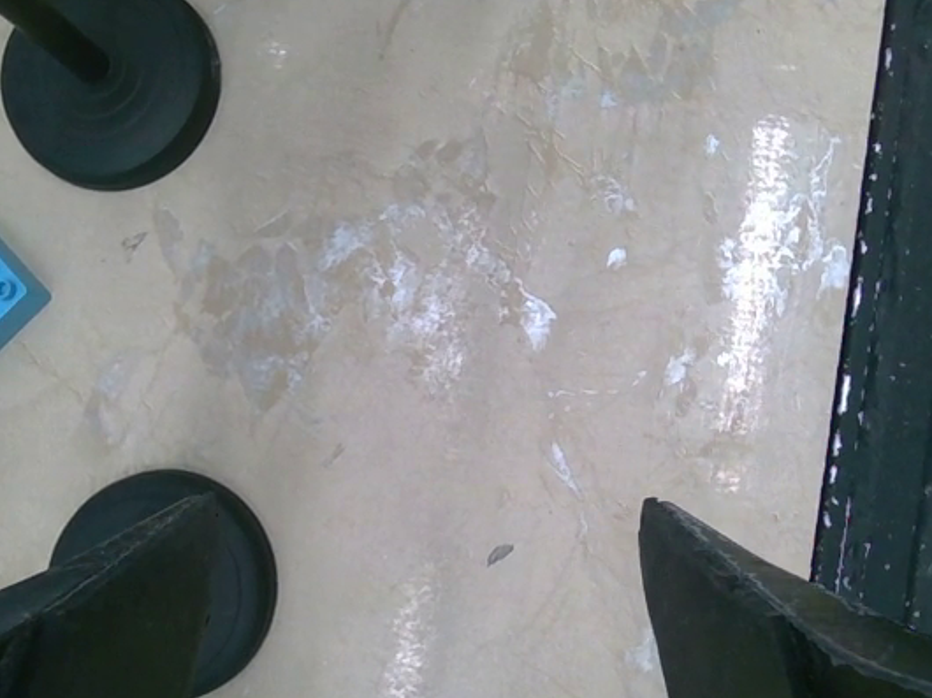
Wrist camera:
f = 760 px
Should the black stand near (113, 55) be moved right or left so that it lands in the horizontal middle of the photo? right
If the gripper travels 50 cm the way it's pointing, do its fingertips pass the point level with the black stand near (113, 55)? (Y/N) Y
